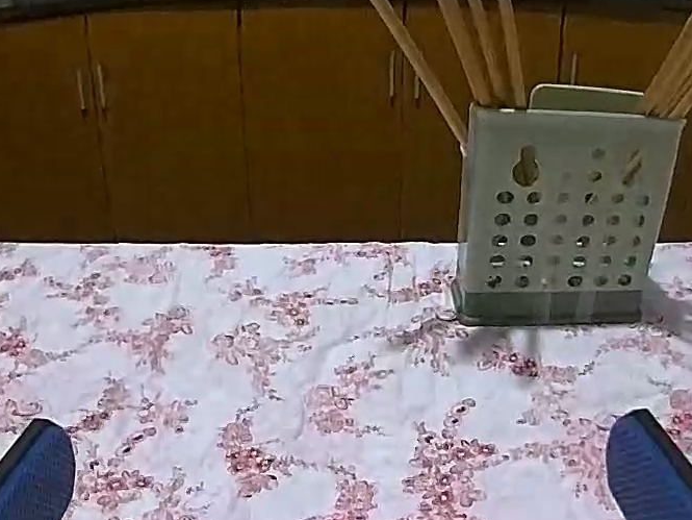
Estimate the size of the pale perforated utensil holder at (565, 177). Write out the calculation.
Real span ~ 15.8 cm
Edges: (558, 324), (578, 86)
Span in pixels = sqrt((578 - 558)**2 + (324 - 86)**2) = 239 px
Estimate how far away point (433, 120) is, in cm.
152.8
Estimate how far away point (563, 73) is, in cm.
146.4
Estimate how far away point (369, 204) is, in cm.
162.8
